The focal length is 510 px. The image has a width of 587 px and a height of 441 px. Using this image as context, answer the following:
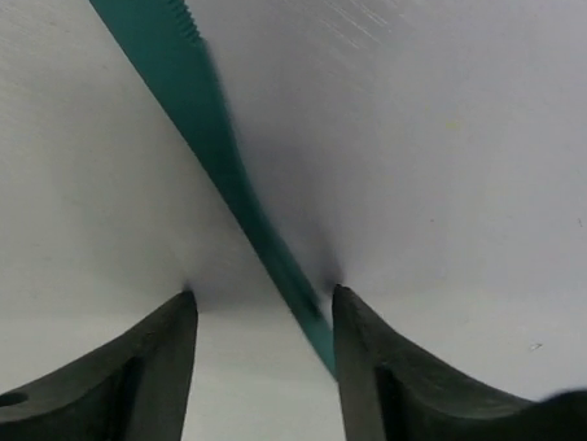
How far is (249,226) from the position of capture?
0.426 feet

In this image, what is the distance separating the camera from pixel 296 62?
10.1cm

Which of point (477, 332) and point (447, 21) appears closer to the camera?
point (447, 21)

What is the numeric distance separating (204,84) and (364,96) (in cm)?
3.3

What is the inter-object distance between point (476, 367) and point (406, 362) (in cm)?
12.0

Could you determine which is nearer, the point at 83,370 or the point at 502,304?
the point at 83,370

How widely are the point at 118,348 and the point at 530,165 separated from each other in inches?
4.07

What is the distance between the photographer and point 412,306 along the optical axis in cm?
16.3

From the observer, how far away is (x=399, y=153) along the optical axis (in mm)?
119

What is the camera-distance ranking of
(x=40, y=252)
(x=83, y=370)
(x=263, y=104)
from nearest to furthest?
1. (x=83, y=370)
2. (x=263, y=104)
3. (x=40, y=252)

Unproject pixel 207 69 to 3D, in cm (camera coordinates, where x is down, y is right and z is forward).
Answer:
(-2.9, -1.7, 10.0)

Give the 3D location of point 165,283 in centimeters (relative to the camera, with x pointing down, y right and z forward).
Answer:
(1.8, -3.6, 14.2)

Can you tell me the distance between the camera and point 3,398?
0.238ft

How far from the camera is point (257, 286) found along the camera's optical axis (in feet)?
0.48

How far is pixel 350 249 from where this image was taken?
0.461 ft

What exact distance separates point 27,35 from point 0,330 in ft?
0.32

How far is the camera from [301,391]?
0.637 ft

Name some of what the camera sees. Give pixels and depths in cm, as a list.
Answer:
- slim teal serrated knife (189, 84): 10.1 cm
